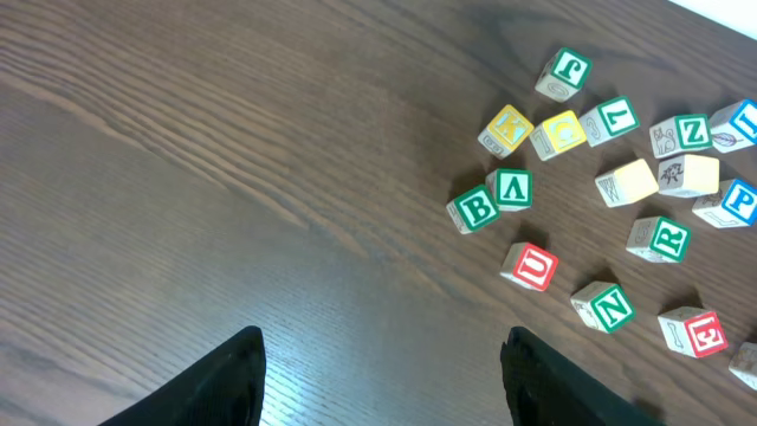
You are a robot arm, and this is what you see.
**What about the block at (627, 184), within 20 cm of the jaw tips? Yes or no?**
No.

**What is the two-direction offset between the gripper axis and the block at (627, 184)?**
20.6 cm to the right, 4.6 cm down.

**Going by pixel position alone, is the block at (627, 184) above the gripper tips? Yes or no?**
Yes.

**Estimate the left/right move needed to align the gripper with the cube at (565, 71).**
15.9 cm to the right.

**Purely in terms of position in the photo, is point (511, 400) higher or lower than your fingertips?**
Lower.

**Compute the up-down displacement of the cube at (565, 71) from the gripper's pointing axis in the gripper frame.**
3.7 cm up.

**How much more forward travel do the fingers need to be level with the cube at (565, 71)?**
27.8 cm.

